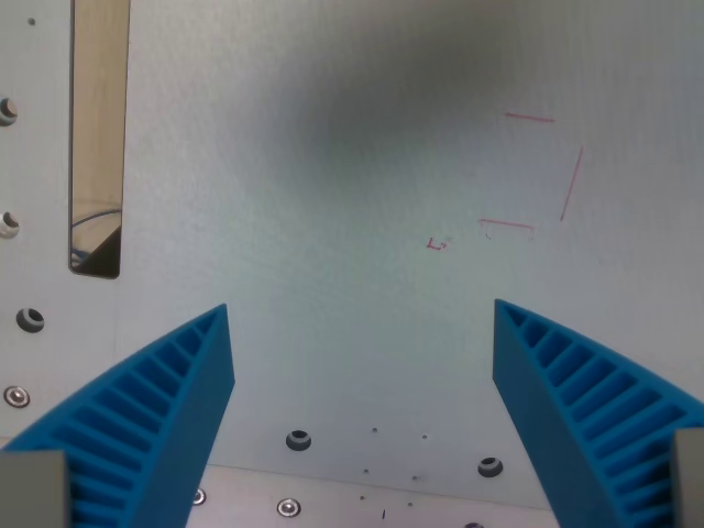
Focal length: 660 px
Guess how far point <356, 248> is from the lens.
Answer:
41.0 cm, roughly.
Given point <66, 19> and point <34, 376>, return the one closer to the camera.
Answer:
That would be point <66, 19>.
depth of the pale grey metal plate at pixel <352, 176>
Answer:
About 39.3 cm from the camera.
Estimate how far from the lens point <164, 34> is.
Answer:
The depth is 36.1 cm.
